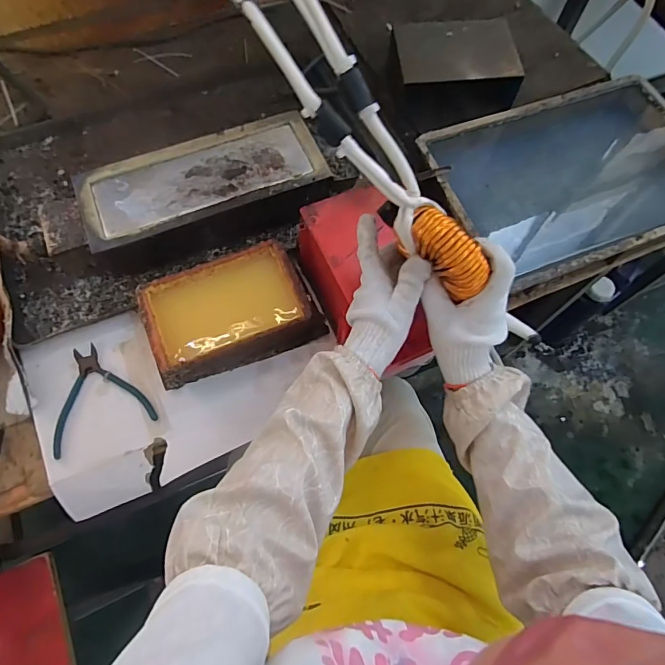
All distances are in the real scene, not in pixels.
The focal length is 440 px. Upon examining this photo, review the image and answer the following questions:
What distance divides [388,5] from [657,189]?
653 mm

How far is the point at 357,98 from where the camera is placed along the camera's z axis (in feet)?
1.213

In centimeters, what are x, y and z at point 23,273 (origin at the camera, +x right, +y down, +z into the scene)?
(-45.5, -8.7, 65.2)

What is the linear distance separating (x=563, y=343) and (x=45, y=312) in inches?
56.37

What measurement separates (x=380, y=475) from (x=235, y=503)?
0.282m

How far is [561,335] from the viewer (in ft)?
4.647

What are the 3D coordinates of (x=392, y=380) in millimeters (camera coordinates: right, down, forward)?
(92, 73, 679)

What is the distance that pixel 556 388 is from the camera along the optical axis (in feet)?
4.640

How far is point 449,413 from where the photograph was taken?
46.2 cm

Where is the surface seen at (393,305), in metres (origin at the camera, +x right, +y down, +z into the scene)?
(0.061, -0.027, 0.442)

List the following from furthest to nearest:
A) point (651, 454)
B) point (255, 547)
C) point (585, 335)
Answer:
point (585, 335) > point (651, 454) > point (255, 547)

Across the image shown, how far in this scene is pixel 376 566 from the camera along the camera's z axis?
0.521 meters

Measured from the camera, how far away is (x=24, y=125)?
2.514 feet

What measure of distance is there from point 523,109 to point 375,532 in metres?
0.687

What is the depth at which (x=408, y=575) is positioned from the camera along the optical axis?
515 millimetres

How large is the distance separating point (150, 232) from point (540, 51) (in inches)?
34.20

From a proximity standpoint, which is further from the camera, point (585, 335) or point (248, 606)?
point (585, 335)

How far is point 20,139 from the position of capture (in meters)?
0.748

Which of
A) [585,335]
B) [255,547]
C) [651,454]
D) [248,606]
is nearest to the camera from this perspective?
[248,606]

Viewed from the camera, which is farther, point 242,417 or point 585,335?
point 585,335

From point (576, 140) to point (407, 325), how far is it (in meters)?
0.582

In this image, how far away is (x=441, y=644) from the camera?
11.67 inches

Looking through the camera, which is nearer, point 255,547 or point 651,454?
point 255,547
